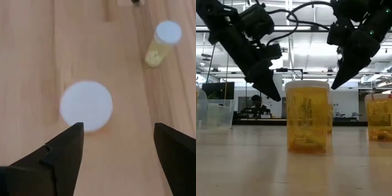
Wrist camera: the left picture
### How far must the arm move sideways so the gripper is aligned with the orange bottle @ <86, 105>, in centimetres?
2.5 centimetres left

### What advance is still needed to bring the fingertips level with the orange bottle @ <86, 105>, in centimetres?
4.3 centimetres

